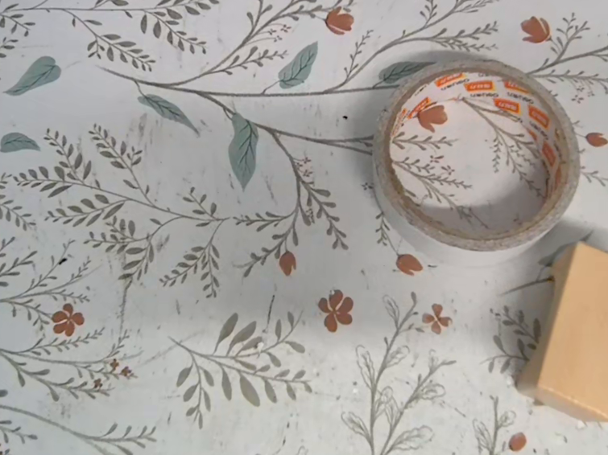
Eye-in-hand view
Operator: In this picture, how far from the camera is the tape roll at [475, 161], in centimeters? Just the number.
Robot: 26.7
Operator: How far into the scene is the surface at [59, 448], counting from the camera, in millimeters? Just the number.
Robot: 248
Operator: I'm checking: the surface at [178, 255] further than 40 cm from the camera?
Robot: No
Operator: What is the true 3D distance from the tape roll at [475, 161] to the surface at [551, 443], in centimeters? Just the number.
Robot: 12.1
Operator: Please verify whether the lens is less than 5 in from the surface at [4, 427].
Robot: No
